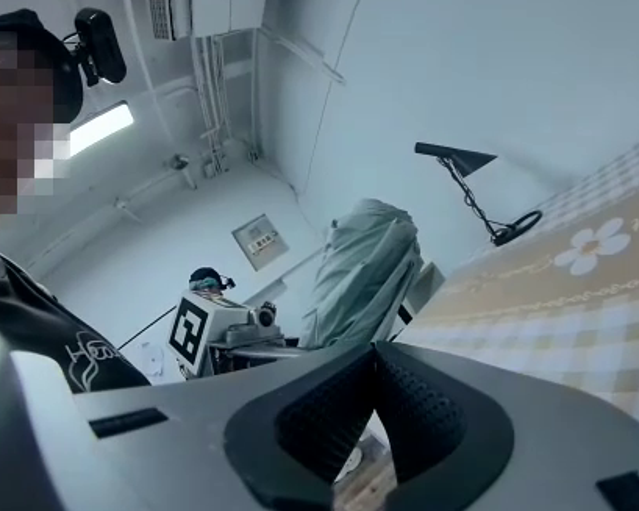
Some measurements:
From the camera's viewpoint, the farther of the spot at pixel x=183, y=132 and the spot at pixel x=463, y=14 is the spot at pixel x=183, y=132.
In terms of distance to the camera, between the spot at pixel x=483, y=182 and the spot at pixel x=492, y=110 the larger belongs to the spot at pixel x=483, y=182.
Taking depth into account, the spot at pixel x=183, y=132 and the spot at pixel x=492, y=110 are 229.2 cm apart.
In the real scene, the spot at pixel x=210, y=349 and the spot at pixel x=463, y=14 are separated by 117.3 cm, point to point.
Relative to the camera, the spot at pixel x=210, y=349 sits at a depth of 20.5 cm.
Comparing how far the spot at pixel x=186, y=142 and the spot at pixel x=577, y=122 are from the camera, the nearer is the spot at pixel x=577, y=122.
